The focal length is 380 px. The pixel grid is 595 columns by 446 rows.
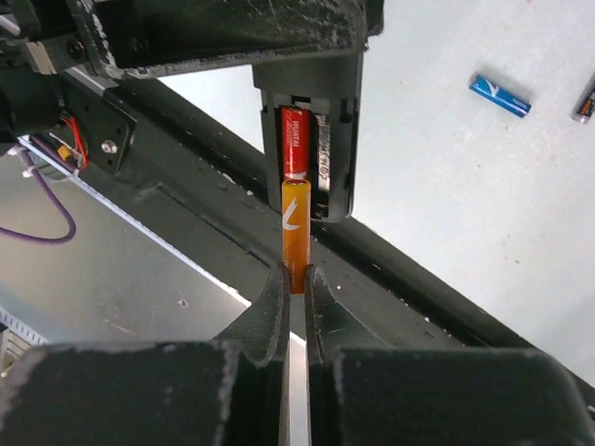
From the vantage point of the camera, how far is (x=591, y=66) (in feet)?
0.801

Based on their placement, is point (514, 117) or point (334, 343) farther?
point (514, 117)

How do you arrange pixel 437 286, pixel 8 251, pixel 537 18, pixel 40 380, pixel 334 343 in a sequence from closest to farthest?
pixel 40 380, pixel 334 343, pixel 537 18, pixel 437 286, pixel 8 251

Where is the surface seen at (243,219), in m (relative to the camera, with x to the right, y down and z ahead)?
(-0.055, -0.003, 0.389)

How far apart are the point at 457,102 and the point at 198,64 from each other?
22.3cm

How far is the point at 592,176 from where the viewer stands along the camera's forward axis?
0.888 feet

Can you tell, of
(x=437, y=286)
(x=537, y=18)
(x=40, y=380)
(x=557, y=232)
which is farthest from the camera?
(x=437, y=286)

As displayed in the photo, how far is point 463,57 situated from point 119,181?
0.354 m

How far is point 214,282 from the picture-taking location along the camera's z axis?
17.40 inches

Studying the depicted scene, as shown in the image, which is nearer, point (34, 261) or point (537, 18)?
point (537, 18)

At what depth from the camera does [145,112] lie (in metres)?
0.375

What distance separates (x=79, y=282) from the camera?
534mm

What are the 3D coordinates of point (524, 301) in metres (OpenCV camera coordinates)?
(0.200, 0.069, 0.331)

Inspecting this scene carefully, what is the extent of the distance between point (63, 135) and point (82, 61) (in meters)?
0.337

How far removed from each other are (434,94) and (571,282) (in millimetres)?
193

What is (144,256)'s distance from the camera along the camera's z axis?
46.4 centimetres

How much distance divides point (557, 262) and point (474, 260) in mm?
63

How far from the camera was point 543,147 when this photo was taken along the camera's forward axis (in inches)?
10.75

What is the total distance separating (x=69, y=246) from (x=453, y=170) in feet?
1.567

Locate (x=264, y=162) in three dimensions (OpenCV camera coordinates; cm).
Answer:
(-3.1, -5.6, 36.0)

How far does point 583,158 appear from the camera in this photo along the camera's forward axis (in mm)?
268

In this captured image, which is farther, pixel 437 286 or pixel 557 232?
pixel 437 286

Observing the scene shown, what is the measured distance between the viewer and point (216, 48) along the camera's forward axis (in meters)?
0.122
